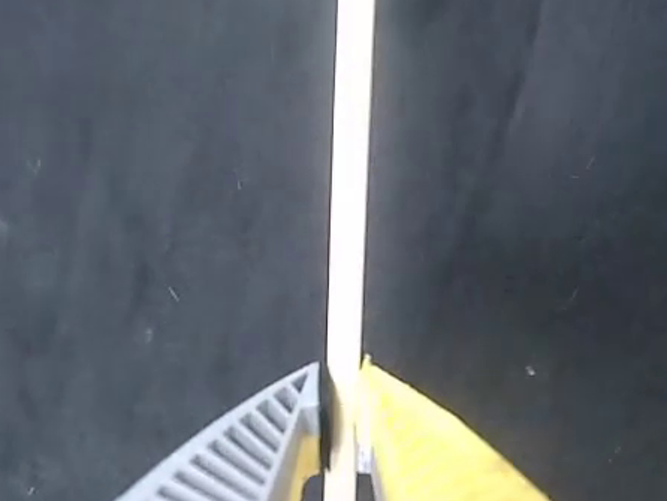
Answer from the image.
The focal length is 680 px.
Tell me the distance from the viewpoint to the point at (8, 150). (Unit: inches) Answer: It's about 6.5 inches away.
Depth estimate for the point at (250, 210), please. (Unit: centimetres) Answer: Close to 16.4 centimetres.
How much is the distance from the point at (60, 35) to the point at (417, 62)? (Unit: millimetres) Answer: About 83 millimetres apart.
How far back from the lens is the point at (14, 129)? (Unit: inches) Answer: Its depth is about 6.5 inches.
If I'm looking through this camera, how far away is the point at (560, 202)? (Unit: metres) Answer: Roughly 0.159 metres from the viewpoint.
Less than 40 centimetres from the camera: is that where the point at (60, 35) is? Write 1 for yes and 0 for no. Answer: 1
